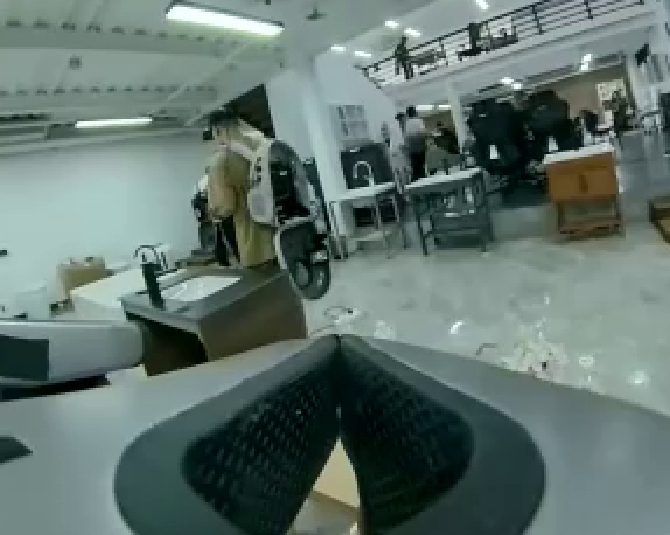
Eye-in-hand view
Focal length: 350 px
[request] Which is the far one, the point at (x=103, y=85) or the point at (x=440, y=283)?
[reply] The point at (x=103, y=85).
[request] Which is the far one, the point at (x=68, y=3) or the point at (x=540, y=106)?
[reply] The point at (x=540, y=106).
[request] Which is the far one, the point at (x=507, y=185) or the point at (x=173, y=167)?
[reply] The point at (x=173, y=167).
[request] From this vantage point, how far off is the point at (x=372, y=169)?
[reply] 410 cm.
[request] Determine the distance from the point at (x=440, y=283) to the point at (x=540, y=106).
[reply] 220 cm.
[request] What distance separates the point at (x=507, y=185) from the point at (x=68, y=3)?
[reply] 484 cm.
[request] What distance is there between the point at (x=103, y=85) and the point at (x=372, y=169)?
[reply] 370 cm.
